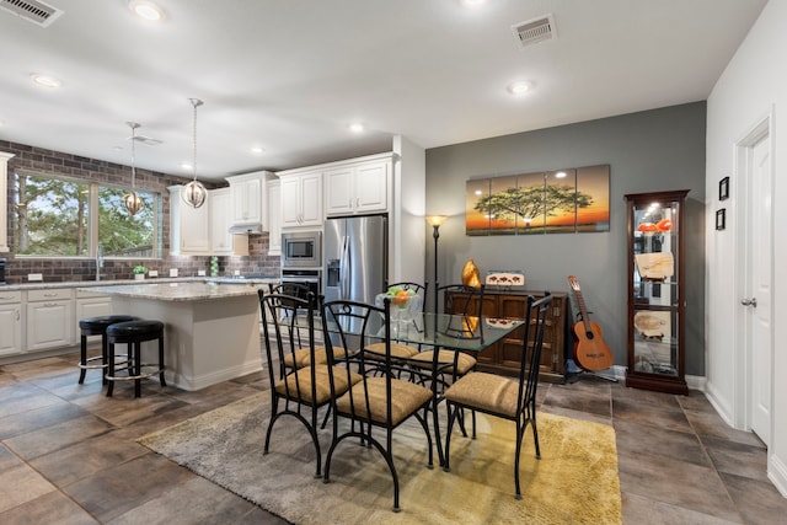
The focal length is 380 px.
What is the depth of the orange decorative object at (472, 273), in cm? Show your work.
Opposite edges: (469, 259), (474, 287)
Actual size ≈ 33.2 cm
Size in the image = √((474 − 469)² + (287 − 259)²) = 28 px
Distance = focal length × actual size ÷ size in the image = 380 × 33.2 ÷ 28 = 450.6 cm
